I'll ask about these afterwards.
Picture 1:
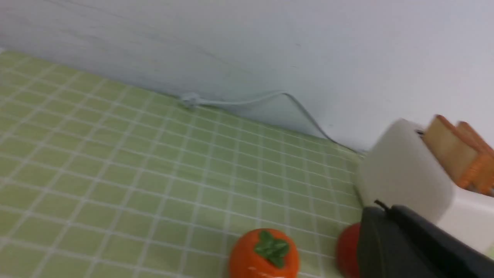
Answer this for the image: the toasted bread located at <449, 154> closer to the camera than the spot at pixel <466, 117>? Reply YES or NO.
YES

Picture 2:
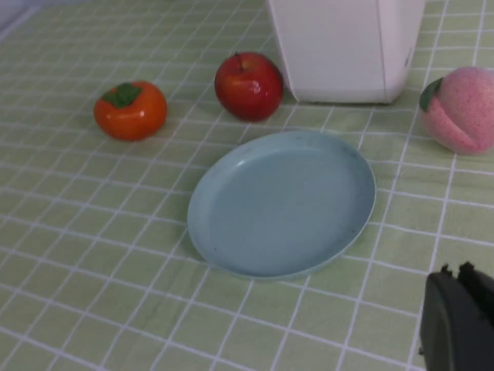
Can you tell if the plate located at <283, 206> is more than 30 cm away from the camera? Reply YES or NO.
YES

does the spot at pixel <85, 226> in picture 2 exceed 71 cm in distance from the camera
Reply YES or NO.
NO

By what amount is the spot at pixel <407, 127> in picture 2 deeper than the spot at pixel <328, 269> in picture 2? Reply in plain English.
The spot at pixel <407, 127> in picture 2 sits 8.2 cm further back.

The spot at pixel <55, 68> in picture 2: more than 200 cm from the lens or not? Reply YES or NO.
NO

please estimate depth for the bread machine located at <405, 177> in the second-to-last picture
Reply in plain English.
That's 51.6 cm.

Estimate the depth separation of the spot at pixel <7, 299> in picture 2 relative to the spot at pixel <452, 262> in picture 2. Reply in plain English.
Close to 12.4 cm.

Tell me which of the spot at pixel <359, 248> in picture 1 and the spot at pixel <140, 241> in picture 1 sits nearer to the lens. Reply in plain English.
The spot at pixel <359, 248> in picture 1 is nearer.

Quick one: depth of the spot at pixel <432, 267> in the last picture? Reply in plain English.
37.2 cm, roughly.

